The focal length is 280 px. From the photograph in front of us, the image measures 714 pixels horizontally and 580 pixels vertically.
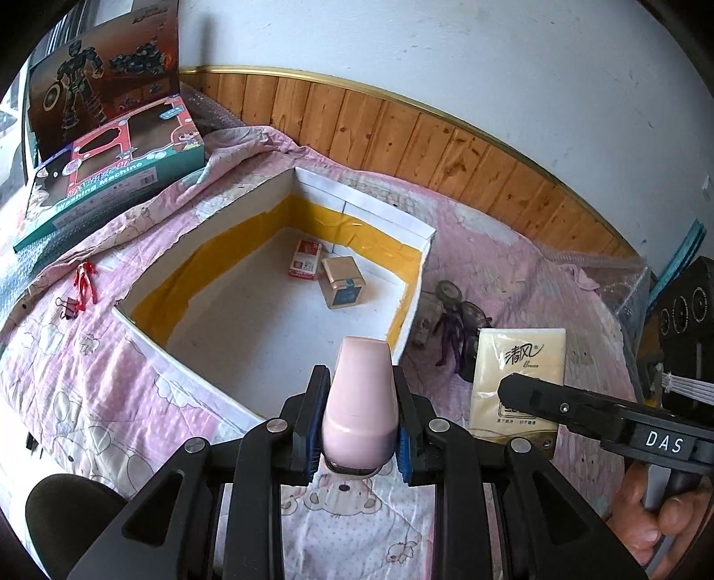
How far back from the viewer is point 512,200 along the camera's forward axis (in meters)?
0.63

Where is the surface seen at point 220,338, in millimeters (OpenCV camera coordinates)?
(-164, 44, 300)

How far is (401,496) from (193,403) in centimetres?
24.7

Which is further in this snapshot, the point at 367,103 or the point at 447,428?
the point at 367,103

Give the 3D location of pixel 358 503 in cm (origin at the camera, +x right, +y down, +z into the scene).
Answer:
(0.1, 20.7, 22.8)

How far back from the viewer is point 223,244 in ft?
0.96

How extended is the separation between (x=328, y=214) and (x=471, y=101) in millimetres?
467

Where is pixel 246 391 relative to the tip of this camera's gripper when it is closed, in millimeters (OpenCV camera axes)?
(-120, 63, 142)

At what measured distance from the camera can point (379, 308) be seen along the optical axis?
396mm

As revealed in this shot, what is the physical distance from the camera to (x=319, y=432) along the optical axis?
81 millimetres

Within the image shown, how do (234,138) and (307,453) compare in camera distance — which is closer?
(307,453)

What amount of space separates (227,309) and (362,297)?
19.0cm

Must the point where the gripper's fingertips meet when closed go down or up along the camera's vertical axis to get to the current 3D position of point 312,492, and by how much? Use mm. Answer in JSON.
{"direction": "down", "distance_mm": 156}

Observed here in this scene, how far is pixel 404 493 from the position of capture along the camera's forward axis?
24.3 cm

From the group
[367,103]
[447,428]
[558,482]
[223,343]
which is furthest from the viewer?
[367,103]

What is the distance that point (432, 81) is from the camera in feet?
1.51

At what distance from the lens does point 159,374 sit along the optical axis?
0.807 ft

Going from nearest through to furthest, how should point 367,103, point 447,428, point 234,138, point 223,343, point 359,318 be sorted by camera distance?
point 447,428, point 223,343, point 359,318, point 367,103, point 234,138

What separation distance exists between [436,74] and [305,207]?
458mm

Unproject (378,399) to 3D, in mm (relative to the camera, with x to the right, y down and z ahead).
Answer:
(7, 31, 83)

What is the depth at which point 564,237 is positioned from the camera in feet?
2.15

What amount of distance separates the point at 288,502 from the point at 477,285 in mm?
479

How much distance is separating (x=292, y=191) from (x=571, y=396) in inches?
16.28

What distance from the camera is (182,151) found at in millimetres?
399

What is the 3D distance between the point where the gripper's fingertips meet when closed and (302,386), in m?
0.19

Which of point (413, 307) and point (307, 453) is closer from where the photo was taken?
point (307, 453)

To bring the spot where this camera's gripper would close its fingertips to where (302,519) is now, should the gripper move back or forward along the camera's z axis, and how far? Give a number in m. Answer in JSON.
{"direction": "forward", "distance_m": 0.073}
